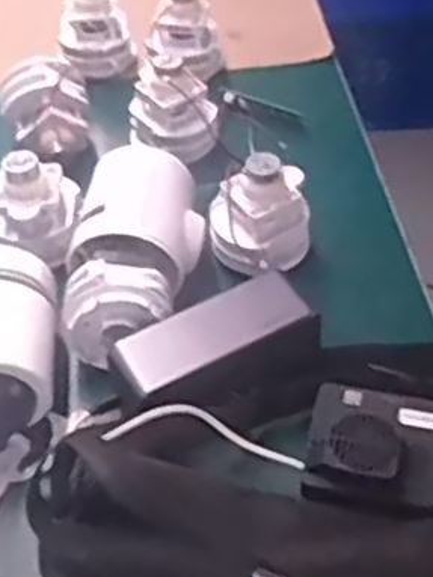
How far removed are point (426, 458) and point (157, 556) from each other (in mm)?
162

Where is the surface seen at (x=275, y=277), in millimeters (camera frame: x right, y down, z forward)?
(39, -7, 599)

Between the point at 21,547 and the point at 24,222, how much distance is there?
0.750 ft

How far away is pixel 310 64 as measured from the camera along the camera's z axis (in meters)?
0.85

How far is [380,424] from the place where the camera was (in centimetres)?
53.6

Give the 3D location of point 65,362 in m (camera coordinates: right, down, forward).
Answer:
(-0.099, 0.048, 0.612)

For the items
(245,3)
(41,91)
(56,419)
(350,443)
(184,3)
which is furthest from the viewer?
(245,3)

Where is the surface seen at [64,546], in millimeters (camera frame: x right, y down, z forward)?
(-80, 135, 497)

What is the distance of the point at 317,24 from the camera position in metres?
0.91

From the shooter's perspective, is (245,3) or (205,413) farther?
(245,3)

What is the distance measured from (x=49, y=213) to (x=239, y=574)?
30.7 centimetres

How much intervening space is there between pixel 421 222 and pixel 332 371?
128.3 cm

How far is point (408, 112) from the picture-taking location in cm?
216.1

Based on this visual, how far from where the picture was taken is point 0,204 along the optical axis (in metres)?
0.66

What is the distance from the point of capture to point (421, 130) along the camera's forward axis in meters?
2.16

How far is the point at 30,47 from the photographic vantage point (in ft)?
2.93

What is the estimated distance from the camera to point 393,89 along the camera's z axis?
6.910ft

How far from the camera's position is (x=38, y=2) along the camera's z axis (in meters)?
0.95

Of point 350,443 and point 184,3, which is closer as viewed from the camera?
point 350,443

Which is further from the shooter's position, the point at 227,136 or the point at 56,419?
the point at 227,136

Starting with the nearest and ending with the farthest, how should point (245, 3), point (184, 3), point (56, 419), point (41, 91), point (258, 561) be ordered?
1. point (258, 561)
2. point (56, 419)
3. point (41, 91)
4. point (184, 3)
5. point (245, 3)

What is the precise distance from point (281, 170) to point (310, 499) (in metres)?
0.23

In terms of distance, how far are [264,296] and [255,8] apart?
460 mm
